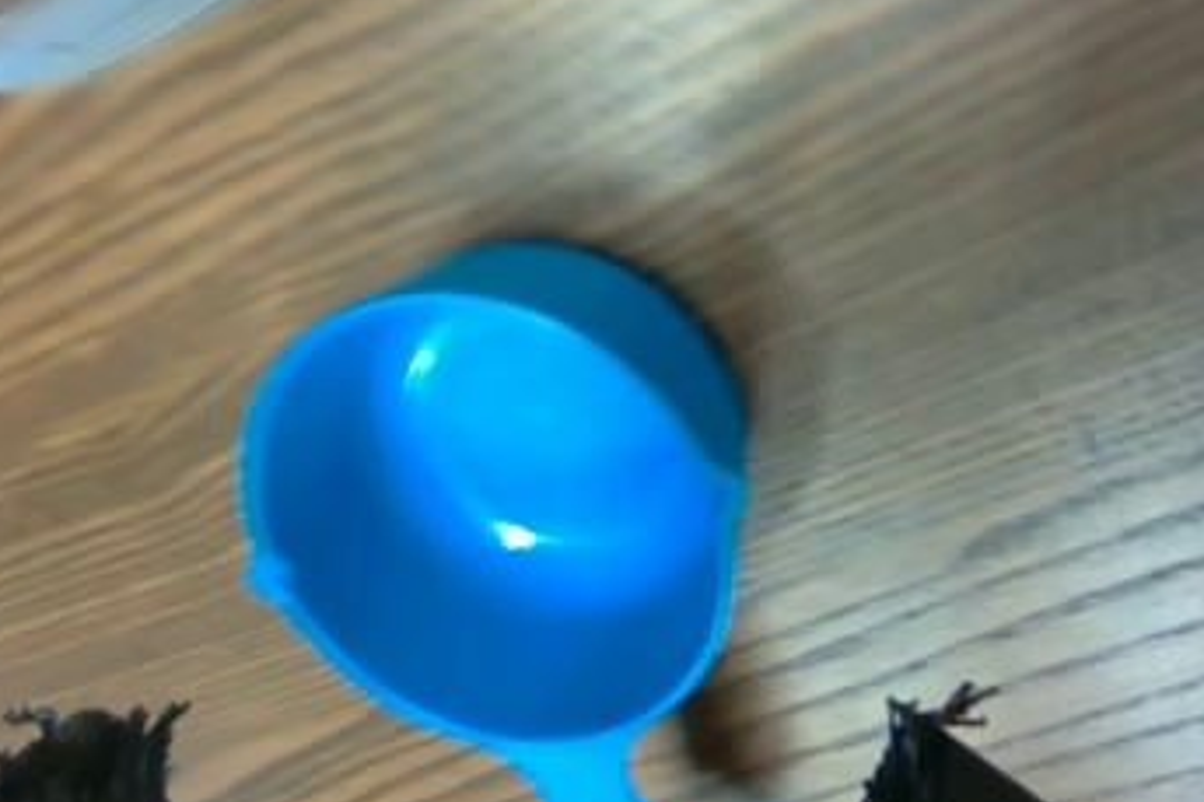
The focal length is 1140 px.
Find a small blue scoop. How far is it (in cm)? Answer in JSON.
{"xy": [491, 457], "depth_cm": 23.0}
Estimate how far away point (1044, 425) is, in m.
0.202
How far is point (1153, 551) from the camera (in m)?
0.204
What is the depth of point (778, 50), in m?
0.193
